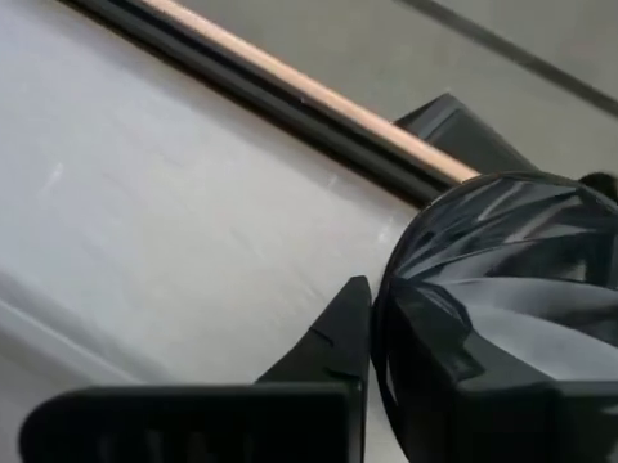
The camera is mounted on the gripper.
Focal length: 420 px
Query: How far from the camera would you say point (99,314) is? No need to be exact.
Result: roughly 22 cm
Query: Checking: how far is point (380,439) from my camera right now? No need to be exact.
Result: roughly 21 cm
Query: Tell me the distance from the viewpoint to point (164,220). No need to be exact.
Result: roughly 24 cm
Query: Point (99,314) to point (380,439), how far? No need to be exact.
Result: roughly 15 cm
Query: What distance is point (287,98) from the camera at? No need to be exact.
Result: roughly 26 cm
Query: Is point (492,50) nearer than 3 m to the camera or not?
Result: yes
